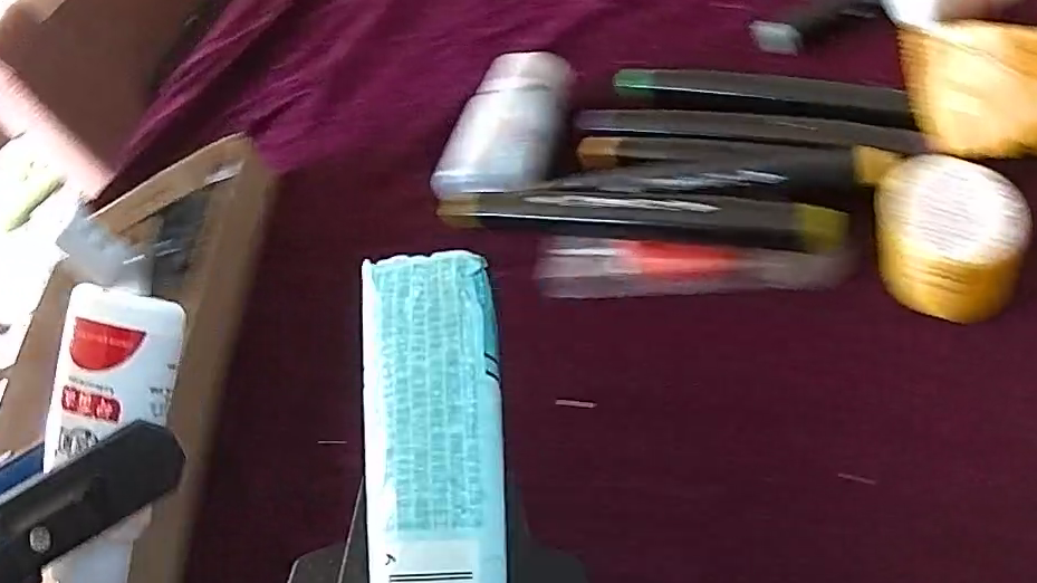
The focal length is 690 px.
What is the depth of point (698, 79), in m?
0.254
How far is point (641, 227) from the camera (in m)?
0.235
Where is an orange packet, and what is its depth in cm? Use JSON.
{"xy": [994, 89], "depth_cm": 17.0}
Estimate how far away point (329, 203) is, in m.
0.370
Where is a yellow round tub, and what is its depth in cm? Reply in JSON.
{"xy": [954, 240], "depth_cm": 14.9}
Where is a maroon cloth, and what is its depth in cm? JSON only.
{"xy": [692, 486], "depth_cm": 19.2}
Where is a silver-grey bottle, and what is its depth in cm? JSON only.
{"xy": [508, 117], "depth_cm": 28.2}
